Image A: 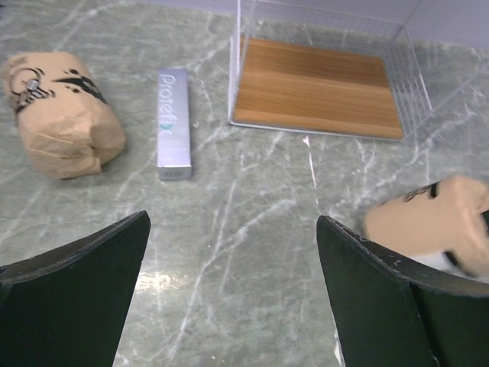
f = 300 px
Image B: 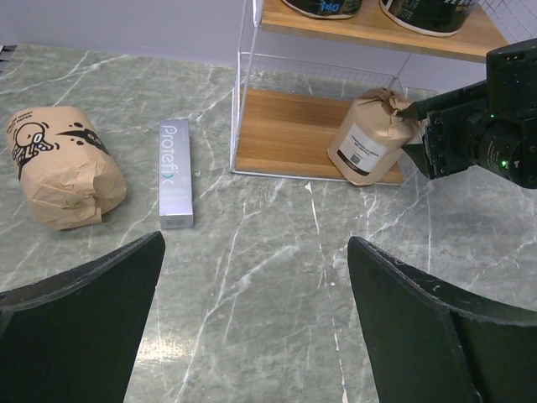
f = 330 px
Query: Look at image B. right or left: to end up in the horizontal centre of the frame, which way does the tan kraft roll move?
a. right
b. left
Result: a
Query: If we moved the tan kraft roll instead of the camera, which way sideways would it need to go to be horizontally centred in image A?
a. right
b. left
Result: a
